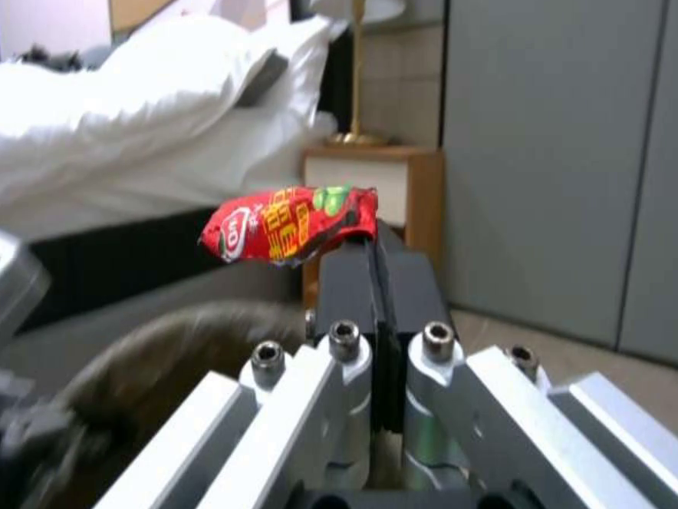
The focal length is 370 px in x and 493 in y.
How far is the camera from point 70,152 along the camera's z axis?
704 millimetres

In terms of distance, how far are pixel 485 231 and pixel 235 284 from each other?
830mm

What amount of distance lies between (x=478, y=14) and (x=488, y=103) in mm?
209

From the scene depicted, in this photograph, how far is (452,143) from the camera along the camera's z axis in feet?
4.240

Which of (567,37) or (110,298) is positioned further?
(567,37)

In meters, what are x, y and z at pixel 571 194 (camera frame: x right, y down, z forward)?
(0.699, -0.135, 1.115)

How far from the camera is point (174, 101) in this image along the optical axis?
0.853 meters

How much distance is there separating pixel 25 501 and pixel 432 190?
1115 millimetres

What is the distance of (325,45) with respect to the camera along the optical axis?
4.385 ft

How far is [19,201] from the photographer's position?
0.671 metres

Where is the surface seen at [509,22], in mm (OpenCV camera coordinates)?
(519, -529, 1129)

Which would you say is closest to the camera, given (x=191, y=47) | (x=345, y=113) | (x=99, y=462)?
(x=99, y=462)

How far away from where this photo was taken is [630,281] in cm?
107.0

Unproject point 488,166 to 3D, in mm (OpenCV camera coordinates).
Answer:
(495, -218, 1240)

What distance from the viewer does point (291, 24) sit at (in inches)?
55.83

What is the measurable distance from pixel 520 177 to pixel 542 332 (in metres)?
0.377

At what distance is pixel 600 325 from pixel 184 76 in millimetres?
1288

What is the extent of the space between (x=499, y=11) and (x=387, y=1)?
1.134 ft

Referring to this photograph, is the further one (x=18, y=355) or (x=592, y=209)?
(x=592, y=209)

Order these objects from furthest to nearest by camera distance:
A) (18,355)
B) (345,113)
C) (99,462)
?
(345,113) > (18,355) > (99,462)

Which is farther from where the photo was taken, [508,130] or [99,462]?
[508,130]

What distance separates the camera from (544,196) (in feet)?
3.803

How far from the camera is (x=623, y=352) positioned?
1.086 m
